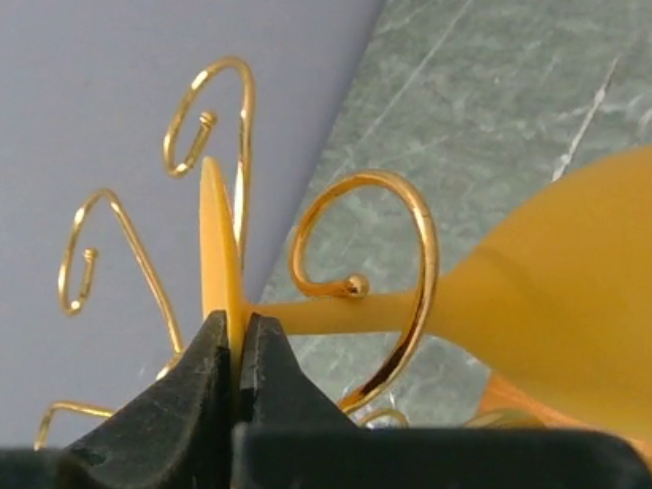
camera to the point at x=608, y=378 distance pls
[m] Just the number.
0.15
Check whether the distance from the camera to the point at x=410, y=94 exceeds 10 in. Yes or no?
Yes
